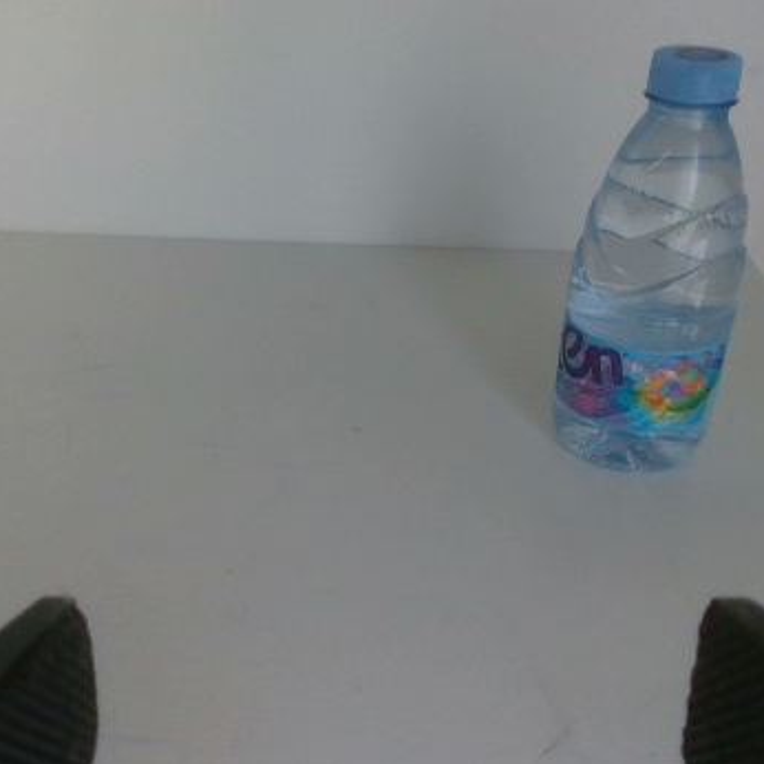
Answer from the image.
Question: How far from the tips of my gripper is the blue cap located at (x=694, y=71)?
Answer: 290 millimetres.

